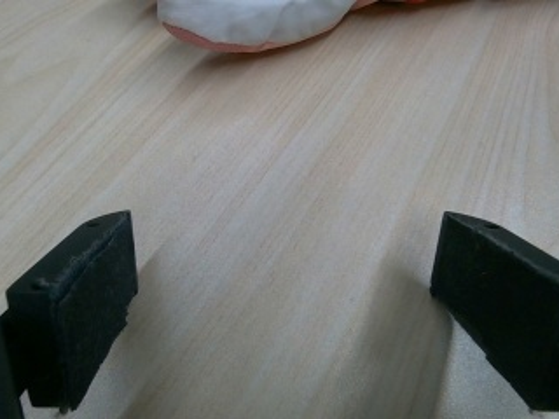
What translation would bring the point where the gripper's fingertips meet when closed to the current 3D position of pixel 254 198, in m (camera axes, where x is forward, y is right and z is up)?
(0.004, -0.009, 0.011)

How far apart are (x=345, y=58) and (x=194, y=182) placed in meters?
0.08

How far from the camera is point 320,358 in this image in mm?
97

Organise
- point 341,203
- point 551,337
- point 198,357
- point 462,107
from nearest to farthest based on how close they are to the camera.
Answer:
point 551,337, point 198,357, point 341,203, point 462,107

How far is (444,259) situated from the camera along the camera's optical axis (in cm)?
8.9

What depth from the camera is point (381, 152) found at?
12.9cm

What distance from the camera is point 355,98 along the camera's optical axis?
0.14 meters

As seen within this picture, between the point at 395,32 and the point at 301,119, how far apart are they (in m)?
0.06

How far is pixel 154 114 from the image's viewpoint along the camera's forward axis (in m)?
0.13

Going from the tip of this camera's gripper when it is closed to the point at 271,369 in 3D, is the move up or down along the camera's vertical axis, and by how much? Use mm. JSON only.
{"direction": "down", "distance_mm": 33}

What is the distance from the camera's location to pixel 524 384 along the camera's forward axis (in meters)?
0.07

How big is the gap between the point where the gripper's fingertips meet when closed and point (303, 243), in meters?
0.006

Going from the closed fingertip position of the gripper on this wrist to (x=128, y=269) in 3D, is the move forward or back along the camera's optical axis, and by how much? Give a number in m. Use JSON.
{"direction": "back", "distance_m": 0.032}

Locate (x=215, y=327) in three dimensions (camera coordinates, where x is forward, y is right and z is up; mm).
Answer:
(99, -17, -31)

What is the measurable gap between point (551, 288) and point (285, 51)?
0.395 ft

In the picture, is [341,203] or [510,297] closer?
[510,297]

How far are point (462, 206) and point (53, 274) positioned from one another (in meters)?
0.11

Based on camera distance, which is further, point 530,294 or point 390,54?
point 390,54

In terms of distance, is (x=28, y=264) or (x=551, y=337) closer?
(x=551, y=337)

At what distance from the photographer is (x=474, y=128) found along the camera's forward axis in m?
0.14

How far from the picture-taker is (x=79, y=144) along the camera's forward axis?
12.2 cm

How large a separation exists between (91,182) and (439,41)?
14.3cm

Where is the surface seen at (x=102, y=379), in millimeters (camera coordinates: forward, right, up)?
(91, -44, -42)

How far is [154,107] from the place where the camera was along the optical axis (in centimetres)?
13.1

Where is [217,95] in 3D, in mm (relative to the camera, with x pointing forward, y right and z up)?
(136, -23, 41)

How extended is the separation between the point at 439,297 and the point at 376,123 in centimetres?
6.2

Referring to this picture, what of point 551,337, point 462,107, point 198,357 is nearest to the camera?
point 551,337
